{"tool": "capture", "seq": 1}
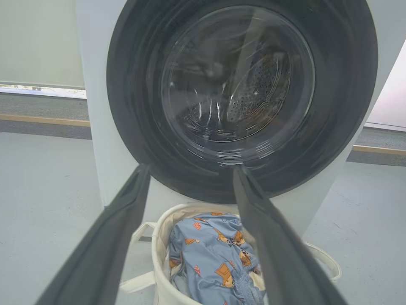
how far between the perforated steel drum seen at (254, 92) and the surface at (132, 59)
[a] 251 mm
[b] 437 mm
[a] 251 mm
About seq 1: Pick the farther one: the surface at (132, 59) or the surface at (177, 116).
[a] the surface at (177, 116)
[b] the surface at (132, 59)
[a] the surface at (177, 116)
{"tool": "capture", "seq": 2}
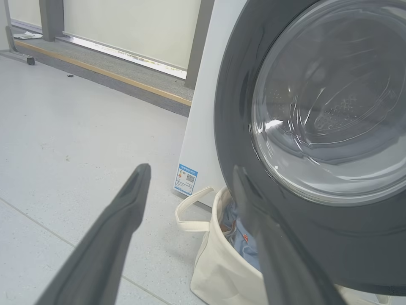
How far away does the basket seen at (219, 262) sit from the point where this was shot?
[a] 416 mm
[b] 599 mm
[a] 416 mm
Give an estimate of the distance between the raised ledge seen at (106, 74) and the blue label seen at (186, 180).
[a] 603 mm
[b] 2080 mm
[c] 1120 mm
[c] 1120 mm
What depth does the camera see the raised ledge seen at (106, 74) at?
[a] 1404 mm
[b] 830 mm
[a] 1404 mm
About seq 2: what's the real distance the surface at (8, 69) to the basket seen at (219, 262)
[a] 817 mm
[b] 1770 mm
[b] 1770 mm
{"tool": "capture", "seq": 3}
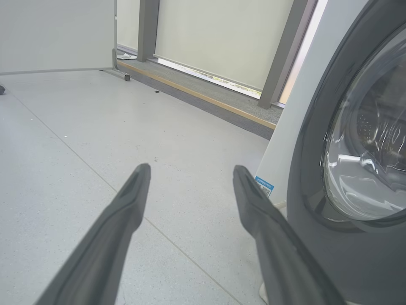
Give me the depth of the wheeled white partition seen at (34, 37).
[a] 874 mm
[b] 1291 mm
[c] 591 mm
[b] 1291 mm
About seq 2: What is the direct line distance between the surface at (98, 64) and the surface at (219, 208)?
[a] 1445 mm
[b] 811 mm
[a] 1445 mm
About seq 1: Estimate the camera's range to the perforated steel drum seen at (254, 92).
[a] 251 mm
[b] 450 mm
[b] 450 mm
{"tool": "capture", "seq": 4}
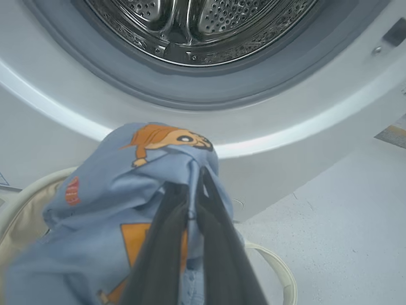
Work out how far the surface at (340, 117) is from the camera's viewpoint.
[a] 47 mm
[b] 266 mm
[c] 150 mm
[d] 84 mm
[b] 266 mm
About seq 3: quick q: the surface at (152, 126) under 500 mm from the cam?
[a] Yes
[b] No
[b] No
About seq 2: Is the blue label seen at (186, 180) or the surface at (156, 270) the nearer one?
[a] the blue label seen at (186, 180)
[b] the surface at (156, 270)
[b] the surface at (156, 270)
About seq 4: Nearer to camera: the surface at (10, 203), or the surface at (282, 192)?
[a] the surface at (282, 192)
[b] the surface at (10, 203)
[b] the surface at (10, 203)
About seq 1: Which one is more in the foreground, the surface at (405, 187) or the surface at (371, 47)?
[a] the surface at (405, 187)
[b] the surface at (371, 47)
[b] the surface at (371, 47)
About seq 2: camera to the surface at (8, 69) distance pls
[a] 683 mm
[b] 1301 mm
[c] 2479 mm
[b] 1301 mm
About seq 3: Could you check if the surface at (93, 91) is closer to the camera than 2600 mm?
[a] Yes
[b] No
[a] Yes
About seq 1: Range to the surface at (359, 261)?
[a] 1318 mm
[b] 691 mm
[b] 691 mm
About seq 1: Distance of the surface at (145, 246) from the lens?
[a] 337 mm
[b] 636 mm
[b] 636 mm
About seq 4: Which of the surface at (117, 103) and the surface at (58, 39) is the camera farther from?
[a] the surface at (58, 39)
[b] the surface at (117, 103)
[b] the surface at (117, 103)
